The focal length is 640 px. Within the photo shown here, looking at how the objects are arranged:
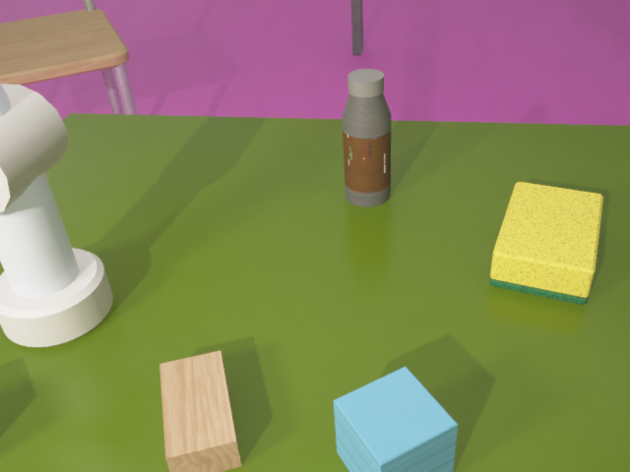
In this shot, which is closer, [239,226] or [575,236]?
[575,236]

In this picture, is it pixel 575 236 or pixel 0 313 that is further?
pixel 575 236

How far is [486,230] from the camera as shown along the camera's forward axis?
21.21 inches

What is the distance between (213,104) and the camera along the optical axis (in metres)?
2.309

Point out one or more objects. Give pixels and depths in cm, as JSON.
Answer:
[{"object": "bottle", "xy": [366, 140], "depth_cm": 54.0}, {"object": "block", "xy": [198, 415], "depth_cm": 37.1}, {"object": "sponge", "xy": [548, 243], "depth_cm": 46.7}]

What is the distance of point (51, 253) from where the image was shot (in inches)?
17.17

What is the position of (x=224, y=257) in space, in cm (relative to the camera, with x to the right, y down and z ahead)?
(-7.4, 1.8, 53.1)

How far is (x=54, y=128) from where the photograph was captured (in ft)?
1.362

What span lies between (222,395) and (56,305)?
14.4 cm

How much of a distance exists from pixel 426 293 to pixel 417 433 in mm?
169

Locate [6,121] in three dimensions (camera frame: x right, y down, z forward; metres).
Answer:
(-0.183, -0.068, 0.385)

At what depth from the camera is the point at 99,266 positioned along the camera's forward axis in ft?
1.559

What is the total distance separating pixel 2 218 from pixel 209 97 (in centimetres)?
202.4

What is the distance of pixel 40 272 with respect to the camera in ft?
1.436

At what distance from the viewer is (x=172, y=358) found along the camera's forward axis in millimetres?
441

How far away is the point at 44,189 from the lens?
0.421 meters

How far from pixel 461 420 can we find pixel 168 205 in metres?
0.344

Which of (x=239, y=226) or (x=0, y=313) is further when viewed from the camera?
(x=239, y=226)
